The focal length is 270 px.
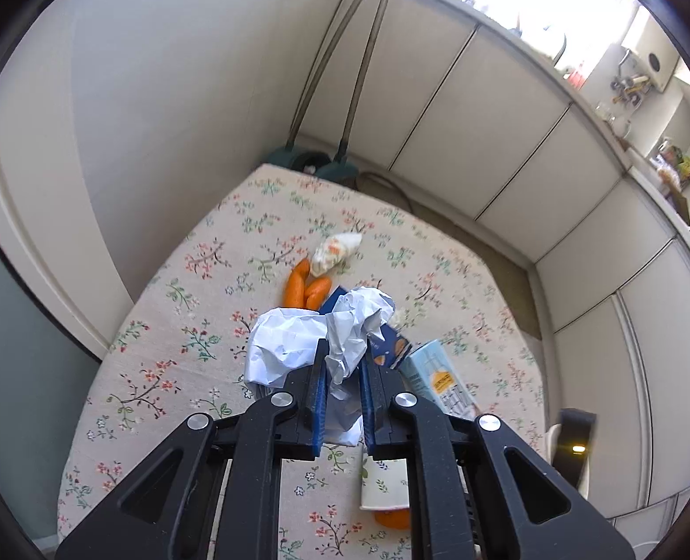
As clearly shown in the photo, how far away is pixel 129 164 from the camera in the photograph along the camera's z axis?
25.5cm

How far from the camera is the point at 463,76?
59.8cm

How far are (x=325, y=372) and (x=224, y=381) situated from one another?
6.61 inches

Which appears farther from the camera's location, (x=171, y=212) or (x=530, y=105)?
(x=530, y=105)

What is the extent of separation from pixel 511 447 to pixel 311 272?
26.5 centimetres

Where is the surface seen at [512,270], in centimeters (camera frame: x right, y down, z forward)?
(76.1, -4.2, 106.4)

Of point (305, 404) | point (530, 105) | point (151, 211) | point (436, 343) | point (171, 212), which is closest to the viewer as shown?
point (305, 404)

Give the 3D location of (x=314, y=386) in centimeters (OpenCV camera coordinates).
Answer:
(-1.0, 3.5, 8.4)

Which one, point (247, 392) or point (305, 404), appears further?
point (247, 392)

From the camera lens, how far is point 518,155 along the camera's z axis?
732mm

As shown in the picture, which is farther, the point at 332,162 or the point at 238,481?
the point at 332,162

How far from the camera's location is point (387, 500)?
0.17m

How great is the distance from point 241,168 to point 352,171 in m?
0.34

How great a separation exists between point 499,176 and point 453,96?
0.34 m

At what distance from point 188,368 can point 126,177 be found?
10.91 inches

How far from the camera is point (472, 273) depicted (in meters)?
0.44

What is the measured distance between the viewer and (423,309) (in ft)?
1.15

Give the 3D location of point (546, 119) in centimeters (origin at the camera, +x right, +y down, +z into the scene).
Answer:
(66.8, -53.6, 59.3)

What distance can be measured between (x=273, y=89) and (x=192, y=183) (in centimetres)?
32.9

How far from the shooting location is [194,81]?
286 millimetres

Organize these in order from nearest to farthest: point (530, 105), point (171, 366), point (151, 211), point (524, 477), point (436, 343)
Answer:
point (524, 477) < point (171, 366) < point (436, 343) < point (151, 211) < point (530, 105)

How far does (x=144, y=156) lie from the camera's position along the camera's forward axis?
0.915ft

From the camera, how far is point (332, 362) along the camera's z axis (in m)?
0.10
